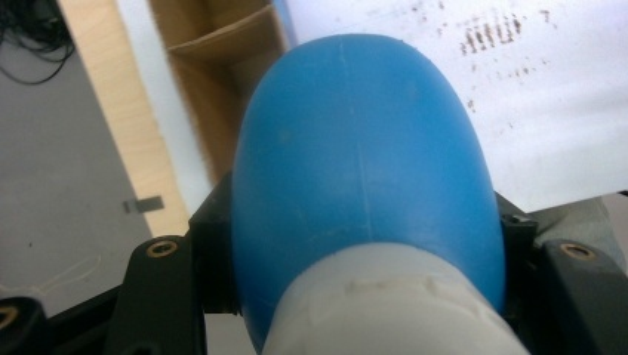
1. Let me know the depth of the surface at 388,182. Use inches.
2.6
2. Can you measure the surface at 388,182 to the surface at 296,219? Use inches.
0.8
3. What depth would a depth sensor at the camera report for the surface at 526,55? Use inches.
15.4
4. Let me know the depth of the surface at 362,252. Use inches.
2.4
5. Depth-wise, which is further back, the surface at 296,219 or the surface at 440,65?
surface at 440,65
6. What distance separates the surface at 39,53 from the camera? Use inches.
44.4
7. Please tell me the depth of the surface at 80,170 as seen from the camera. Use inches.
47.0
